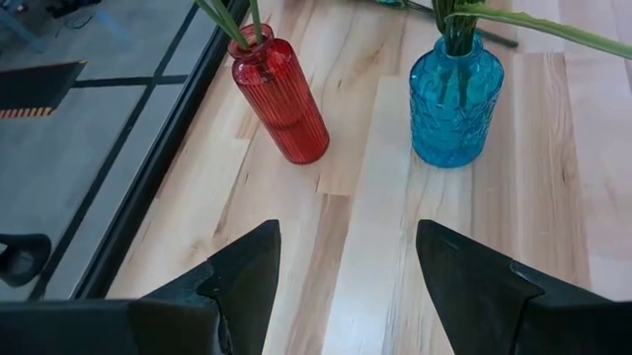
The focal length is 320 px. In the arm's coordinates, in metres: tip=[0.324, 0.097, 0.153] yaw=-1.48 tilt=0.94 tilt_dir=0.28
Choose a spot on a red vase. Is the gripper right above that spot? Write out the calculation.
Red vase: pixel (281, 100)
Going straight down, the gripper lands at: (388, 315)
Error right in the image ≈ -0.059 m
Error up in the image ≈ 0.150 m
Image right, in the arm's axes = (cos(yaw), sin(yaw)) = (cos(-1.48), sin(-1.48)) = (0.091, -0.996)
Image up, in the arm's axes = (-sin(yaw), cos(yaw)) = (0.996, 0.091)
Move = error right × image right + error up × image up = -0.059 × (0.091, -0.996) + 0.150 × (0.996, 0.091) = (0.144, 0.072) m
Target = tip + move = (0.324, 0.097) + (0.144, 0.072) = (0.468, 0.169) m
Length of the move = √(0.144² + 0.072²) = 0.161 m
Lined up (within 0.02 m)? 0.161 ≥ 0.02, so no
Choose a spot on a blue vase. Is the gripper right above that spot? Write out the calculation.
Blue vase: pixel (454, 93)
Going straight down, the gripper lands at: (388, 315)
Error right in the image ≈ 0.067 m
Error up in the image ≈ 0.123 m
Image right, in the arm's axes = (cos(yaw), sin(yaw)) = (cos(-1.48), sin(-1.48)) = (0.091, -0.996)
Image up, in the arm's axes = (-sin(yaw), cos(yaw)) = (0.996, 0.091)
Move = error right × image right + error up × image up = 0.067 × (0.091, -0.996) + 0.123 × (0.996, 0.091) = (0.129, -0.056) m
Target = tip + move = (0.324, 0.097) + (0.129, -0.056) = (0.453, 0.041) m
Length of the move = √(0.129² + (-0.056)²) = 0.141 m
Lined up (within 0.02 m)? 0.141 ≥ 0.02, so no
